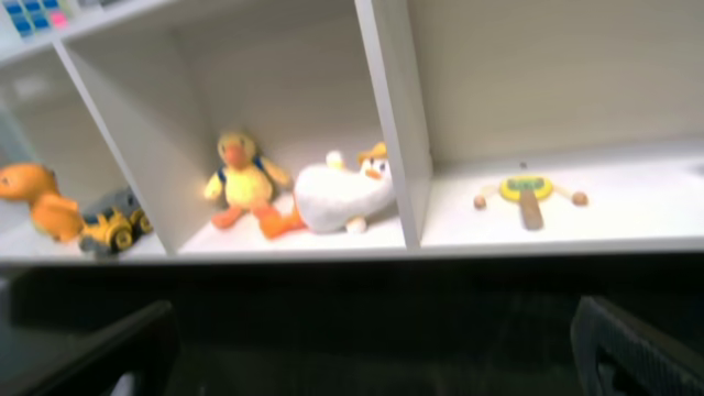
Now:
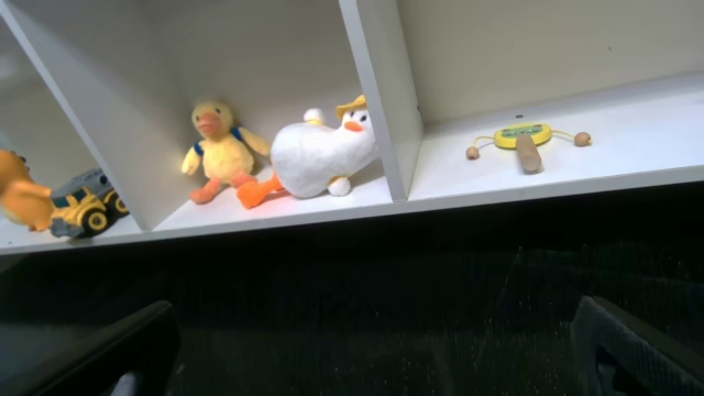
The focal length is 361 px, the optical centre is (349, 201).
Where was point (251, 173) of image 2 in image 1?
[269, 200]
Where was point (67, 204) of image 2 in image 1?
[97, 221]
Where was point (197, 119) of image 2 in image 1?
[223, 149]
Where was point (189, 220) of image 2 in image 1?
[212, 246]
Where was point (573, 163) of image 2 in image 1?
[570, 222]
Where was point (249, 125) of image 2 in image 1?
[270, 154]
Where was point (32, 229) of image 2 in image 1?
[56, 239]
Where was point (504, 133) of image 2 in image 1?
[509, 184]
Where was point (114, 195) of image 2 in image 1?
[140, 213]
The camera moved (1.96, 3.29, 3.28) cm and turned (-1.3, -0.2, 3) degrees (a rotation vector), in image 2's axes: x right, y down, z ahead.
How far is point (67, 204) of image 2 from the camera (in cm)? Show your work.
In image 1: (97, 221)
Lens distortion: small
With the camera's turn undone = (97, 221) rotated by (1.3, 0.2, -3) degrees = (100, 226)
Parallax in x = 100 - 67 = 33 px
Pixels from centre = 100 - 349 = -249 px
Depth = (focal length · move right - pixels from centre · move ahead) / parallax = (361 · 1.96 - (-249) · 3.28) / 33 = (707.56 - (-816.72)) / 33 = 1524.28 / 33 = 46.2 cm
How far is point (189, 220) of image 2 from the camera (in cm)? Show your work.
In image 1: (212, 246)
Lens distortion: small
With the camera's turn undone = (212, 246) rotated by (1.3, 0.2, -3) degrees = (216, 245)
Parallax in x = 216 - 189 = 27 px
Pixels from centre = 216 - 349 = -133 px
Depth = (focal length · move right - pixels from centre · move ahead) / parallax = (361 · 1.96 - (-133) · 3.28) / 27 = (707.56 - (-436.24)) / 27 = 1143.8 / 27 = 42.4 cm
